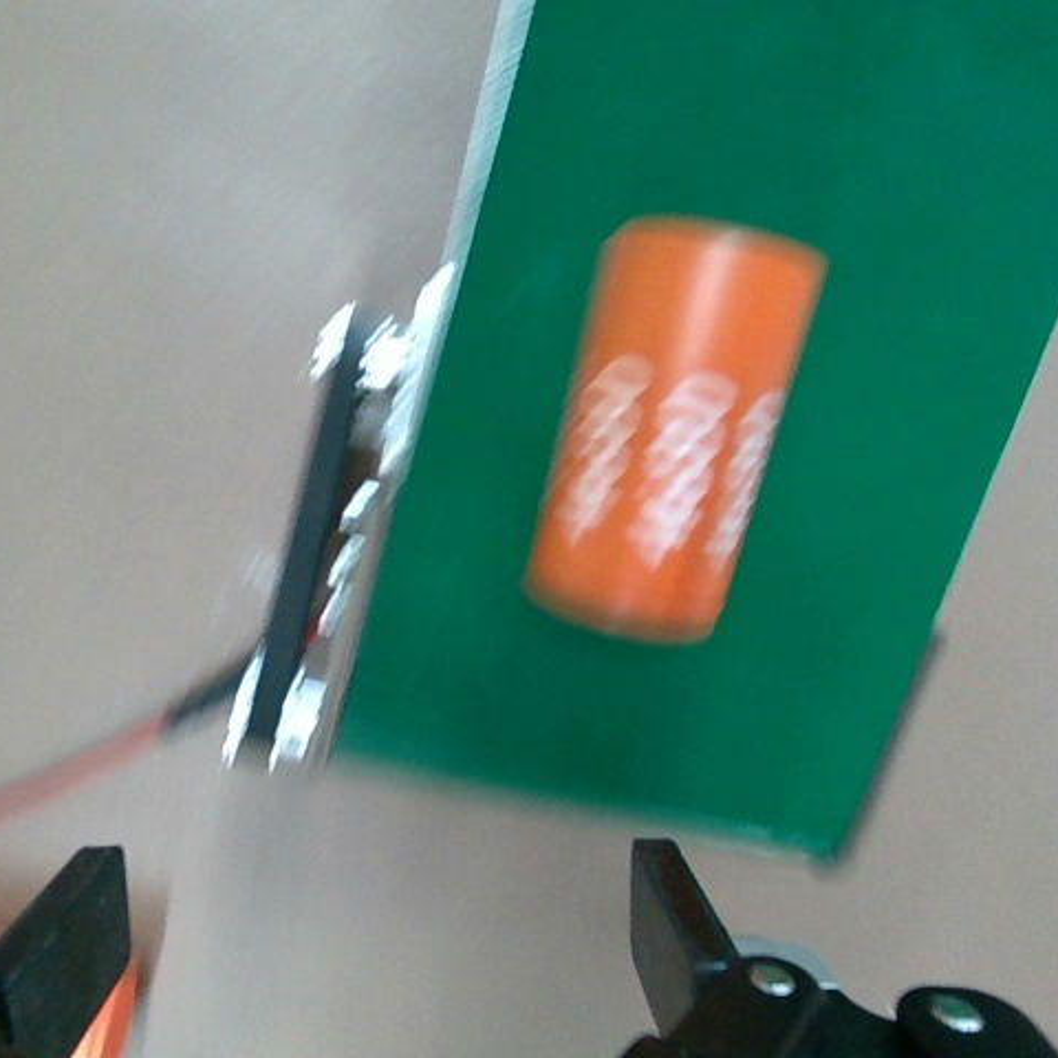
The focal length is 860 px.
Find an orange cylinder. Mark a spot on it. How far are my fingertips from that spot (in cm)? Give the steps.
Where the fingertips would meet: at (385, 861), depth ≈ 16.4 cm
Orange cylinder: at (704, 307), depth ≈ 18.8 cm
Ahead = object depth − fingertip depth = 18.8 − 16.4 = 2.4 cm
Right of the fingertips ≈ 6.9 cm
Down from the fingertips ≈ -11.3 cm
Distance = √(ahead² + right² + down²) = √(2.4² + 6.9² + (-11.3)²) = 13.5 cm
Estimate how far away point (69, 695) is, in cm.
29.5
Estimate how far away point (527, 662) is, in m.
0.224
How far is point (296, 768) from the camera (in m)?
0.305
